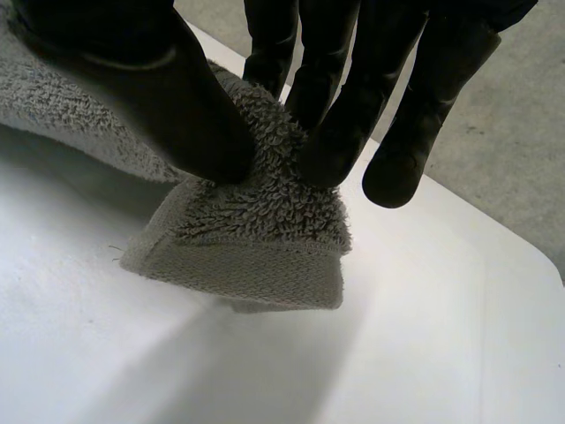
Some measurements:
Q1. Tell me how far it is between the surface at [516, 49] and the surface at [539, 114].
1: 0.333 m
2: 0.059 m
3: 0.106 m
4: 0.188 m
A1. 3: 0.106 m

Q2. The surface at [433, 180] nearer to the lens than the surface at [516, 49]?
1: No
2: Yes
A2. 1: No

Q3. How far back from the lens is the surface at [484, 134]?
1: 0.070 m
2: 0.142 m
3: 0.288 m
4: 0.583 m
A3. 4: 0.583 m

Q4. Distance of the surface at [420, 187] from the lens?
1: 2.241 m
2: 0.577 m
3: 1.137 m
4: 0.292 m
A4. 2: 0.577 m

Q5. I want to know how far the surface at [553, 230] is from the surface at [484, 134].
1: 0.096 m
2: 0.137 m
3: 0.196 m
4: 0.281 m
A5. 3: 0.196 m

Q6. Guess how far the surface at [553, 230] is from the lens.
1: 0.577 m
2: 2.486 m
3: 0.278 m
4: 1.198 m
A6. 1: 0.577 m

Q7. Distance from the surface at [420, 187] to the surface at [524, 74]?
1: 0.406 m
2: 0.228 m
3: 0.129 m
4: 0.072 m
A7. 2: 0.228 m

